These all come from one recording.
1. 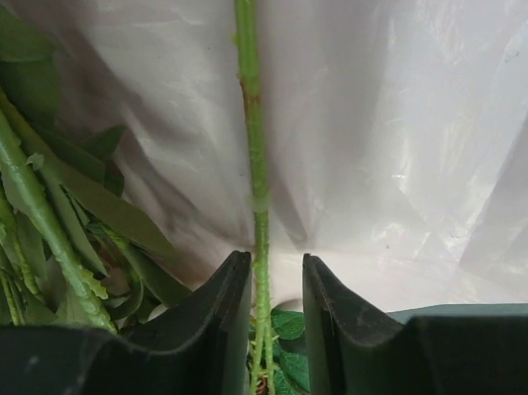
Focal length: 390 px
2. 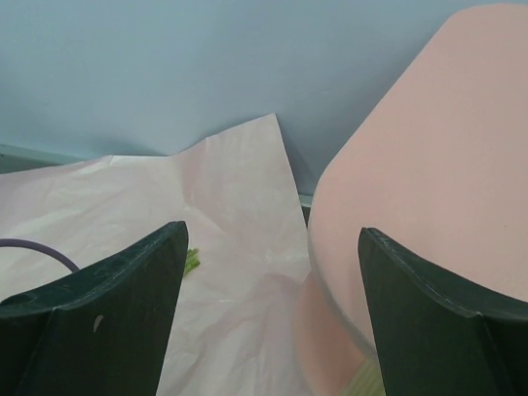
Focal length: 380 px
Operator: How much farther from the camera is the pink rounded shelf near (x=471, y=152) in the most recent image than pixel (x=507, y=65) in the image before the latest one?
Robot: 15.1cm
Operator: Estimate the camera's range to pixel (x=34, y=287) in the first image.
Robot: 11.9cm
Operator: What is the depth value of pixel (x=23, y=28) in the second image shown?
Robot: 54.1cm
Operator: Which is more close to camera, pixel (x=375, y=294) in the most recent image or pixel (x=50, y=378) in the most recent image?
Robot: pixel (x=50, y=378) in the most recent image
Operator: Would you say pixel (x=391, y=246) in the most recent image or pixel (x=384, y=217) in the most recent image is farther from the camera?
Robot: pixel (x=384, y=217) in the most recent image
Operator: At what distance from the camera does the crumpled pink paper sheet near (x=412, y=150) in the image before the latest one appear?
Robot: 11.1cm
